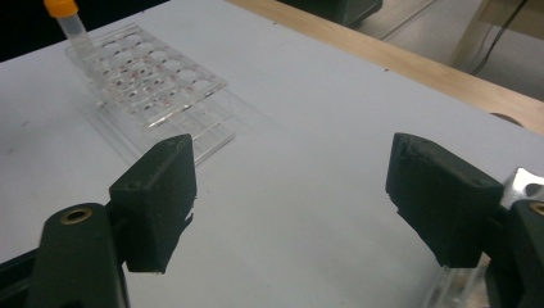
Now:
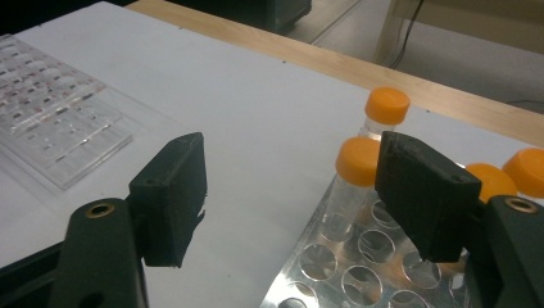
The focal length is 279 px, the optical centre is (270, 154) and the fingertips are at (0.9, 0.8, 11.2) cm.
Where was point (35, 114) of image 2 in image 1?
[164, 109]
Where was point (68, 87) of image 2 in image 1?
[190, 82]
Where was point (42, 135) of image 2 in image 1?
[169, 130]
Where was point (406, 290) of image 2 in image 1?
out of view
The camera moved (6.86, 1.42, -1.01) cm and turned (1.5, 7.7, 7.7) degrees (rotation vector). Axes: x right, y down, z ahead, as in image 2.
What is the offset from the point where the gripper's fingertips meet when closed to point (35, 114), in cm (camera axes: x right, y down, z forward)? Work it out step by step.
Match in image 1: (164, 109)
Lens distortion: small
With the camera's turn undone = (164, 109) rotated by (-1.5, -7.7, -7.7) degrees = (114, 132)
Shift in x = 114 - 35 = 79 px
Pixels from centre = 114 - 270 = -156 px
Depth = (focal length * move right - pixels from centre * move ahead) / shift = (279 * 6.86 - (-156) * (-1.01)) / 79 = (1913.94 - 157.56) / 79 = 1756.38 / 79 = 22.2 cm
Right of the camera ~ -19.0 cm
Down from the camera ~ -3.2 cm
Offset = (right, down, depth) - fingertips = (-19.0, -3.2, 22.2) - (0.9, 0.8, 11.2) = (-19.9, -4.0, 11.0) cm
If I closed now, would that point be between the fingertips? no
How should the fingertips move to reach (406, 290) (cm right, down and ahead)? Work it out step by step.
Match in image 1: out of view, so can't triangulate
Depth by eye ~ 13.8 cm
Right of the camera = (x - centre x) * depth / focal length = (406 - 270) * 13.8 / 279 = 6.7 cm
Down from the camera = (y - centre y) * depth / focal length = (290 - 154) * 13.8 / 279 = 6.7 cm
Offset = (right, down, depth) - fingertips = (6.7, 6.7, 13.8) - (0.9, 0.8, 11.2) = (5.8, 5.9, 2.6) cm
If I closed now, would that point be between the fingertips? no
